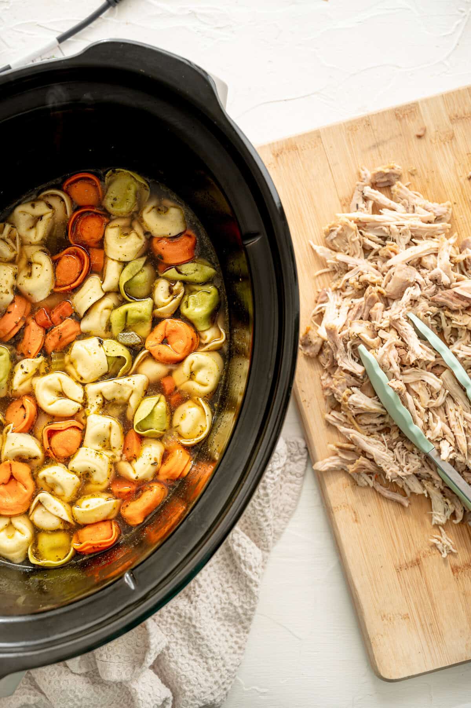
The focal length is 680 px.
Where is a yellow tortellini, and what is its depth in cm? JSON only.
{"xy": [117, 393], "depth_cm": 36.1}
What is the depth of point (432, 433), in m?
0.356
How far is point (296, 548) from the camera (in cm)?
38.4
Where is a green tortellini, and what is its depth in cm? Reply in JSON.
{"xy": [191, 272], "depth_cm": 36.2}
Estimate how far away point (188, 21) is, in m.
0.396
